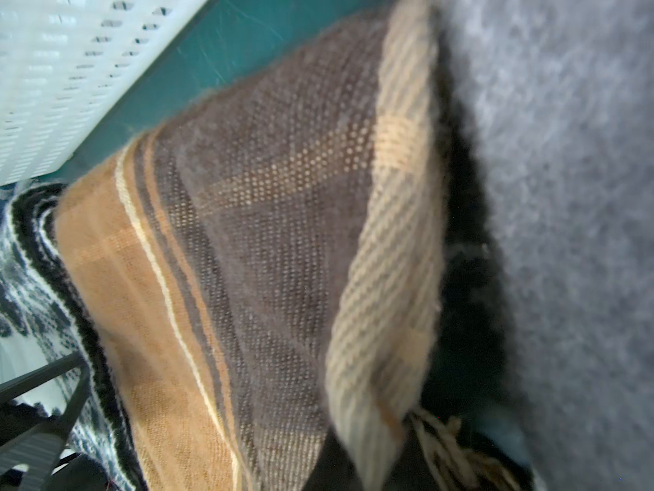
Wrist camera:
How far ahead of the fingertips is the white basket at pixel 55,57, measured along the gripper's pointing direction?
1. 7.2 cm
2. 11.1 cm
1
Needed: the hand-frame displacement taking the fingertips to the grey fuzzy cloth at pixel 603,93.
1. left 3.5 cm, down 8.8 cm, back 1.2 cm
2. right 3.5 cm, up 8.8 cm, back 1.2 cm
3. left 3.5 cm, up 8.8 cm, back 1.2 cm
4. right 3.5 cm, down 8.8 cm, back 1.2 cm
2
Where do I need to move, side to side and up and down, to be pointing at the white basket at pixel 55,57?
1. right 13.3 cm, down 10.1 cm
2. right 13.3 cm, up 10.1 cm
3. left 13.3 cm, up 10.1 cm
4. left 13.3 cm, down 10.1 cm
3
